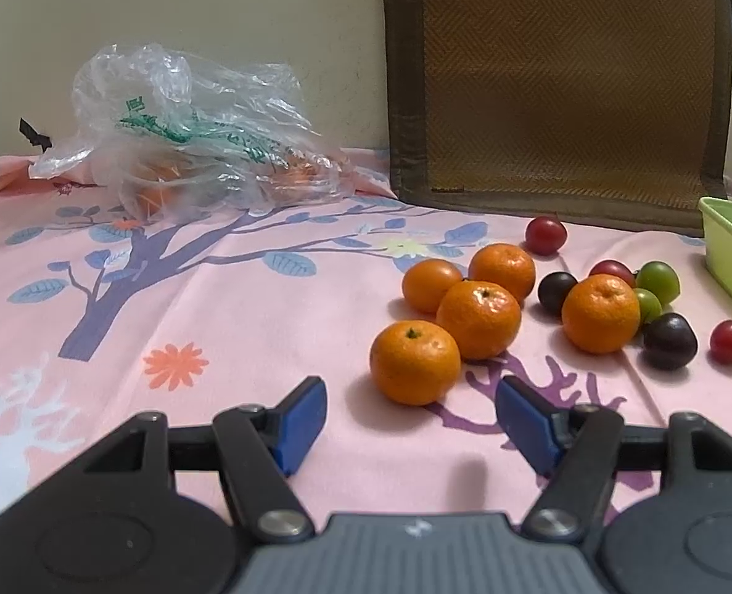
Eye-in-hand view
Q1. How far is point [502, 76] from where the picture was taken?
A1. Point [502, 76] has a depth from the camera of 0.396 m.

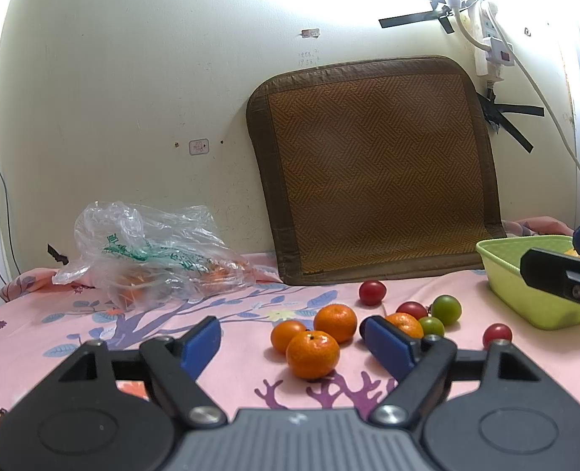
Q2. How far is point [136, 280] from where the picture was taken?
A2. Point [136, 280] has a depth from the camera of 0.389 m.

